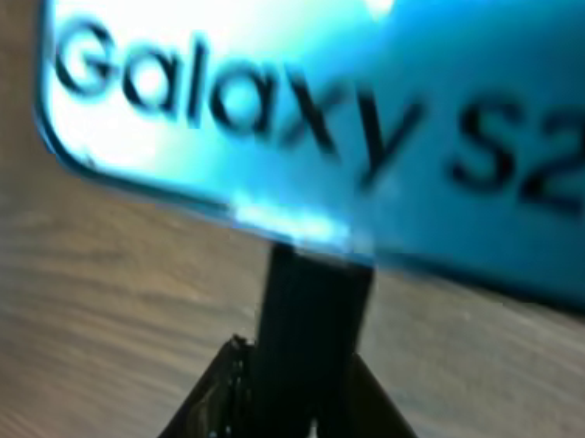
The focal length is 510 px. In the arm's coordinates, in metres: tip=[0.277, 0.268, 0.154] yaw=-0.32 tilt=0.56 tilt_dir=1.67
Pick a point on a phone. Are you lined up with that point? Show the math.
Phone: pixel (464, 93)
Where the gripper would land: (298, 367)
Gap right in the picture ≈ 0.028 m
Gap up in the picture ≈ 0.039 m
Picture right, in the arm's axes = (cos(yaw), sin(yaw)) = (cos(-0.32), sin(-0.32)) = (0.949, -0.315)
Picture up, in the arm's axes = (-sin(yaw), cos(yaw)) = (0.315, 0.949)
Move = gap right · picture right + gap up · picture up = 0.028 · (0.949, -0.315) + 0.039 · (0.315, 0.949) = (0.039, 0.028) m
New position = tip + move = (0.277, 0.268) + (0.039, 0.028) = (0.316, 0.296) m
Distance to move = √(0.039² + 0.028²) = 0.048 m
Lined up (within 0.02 m)? 0.048 ≥ 0.02, so no
